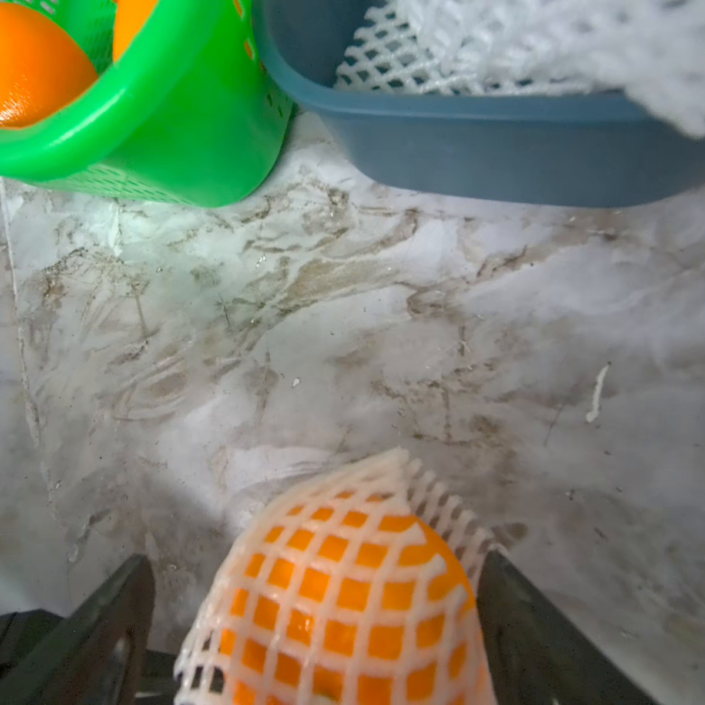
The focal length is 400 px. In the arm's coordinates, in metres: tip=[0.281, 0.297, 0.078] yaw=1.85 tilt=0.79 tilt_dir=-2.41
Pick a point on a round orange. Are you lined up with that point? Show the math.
Round orange: at (20, 69)
Spot straight below the gripper: (329, 568)
Error right in the picture ≈ -0.160 m
Error up in the picture ≈ 0.199 m
Picture right, in the arm's axes = (cos(yaw), sin(yaw)) = (cos(1.85), sin(1.85)) = (-0.276, 0.961)
Picture up, in the arm's axes = (-sin(yaw), cos(yaw)) = (-0.961, -0.276)
Move = error right × picture right + error up × picture up = -0.160 × (-0.276, 0.961) + 0.199 × (-0.961, -0.276) = (-0.147, -0.209) m
New position = tip + move = (0.281, 0.297) + (-0.147, -0.209) = (0.134, 0.088) m
Distance to move = √((-0.147)² + (-0.209)²) = 0.256 m
Lined up (within 0.02 m)? 0.256 ≥ 0.02, so no
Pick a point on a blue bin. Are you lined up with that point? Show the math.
Blue bin: at (573, 150)
Spot straight below the gripper: (329, 568)
Error right in the picture ≈ 0.067 m
Error up in the picture ≈ 0.099 m
Picture right, in the arm's axes = (cos(yaw), sin(yaw)) = (cos(1.85), sin(1.85)) = (-0.276, 0.961)
Picture up, in the arm's axes = (-sin(yaw), cos(yaw)) = (-0.961, -0.276)
Move = error right × picture right + error up × picture up = 0.067 × (-0.276, 0.961) + 0.099 × (-0.961, -0.276) = (-0.114, 0.037) m
New position = tip + move = (0.281, 0.297) + (-0.114, 0.037) = (0.167, 0.334) m
Distance to move = √((-0.114)² + 0.037²) = 0.120 m
Lined up (within 0.02 m)? 0.120 ≥ 0.02, so no
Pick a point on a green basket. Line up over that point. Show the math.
Green basket: at (173, 130)
Spot straight below the gripper: (329, 568)
Error right in the picture ≈ -0.052 m
Error up in the picture ≈ 0.127 m
Picture right, in the arm's axes = (cos(yaw), sin(yaw)) = (cos(1.85), sin(1.85)) = (-0.276, 0.961)
Picture up, in the arm's axes = (-sin(yaw), cos(yaw)) = (-0.961, -0.276)
Move = error right × picture right + error up × picture up = -0.052 × (-0.276, 0.961) + 0.127 × (-0.961, -0.276) = (-0.108, -0.085) m
New position = tip + move = (0.281, 0.297) + (-0.108, -0.085) = (0.173, 0.212) m
Distance to move = √((-0.108)² + (-0.085)²) = 0.137 m
Lined up before the move (within 0.02 m)? 0.137 ≥ 0.02, so no
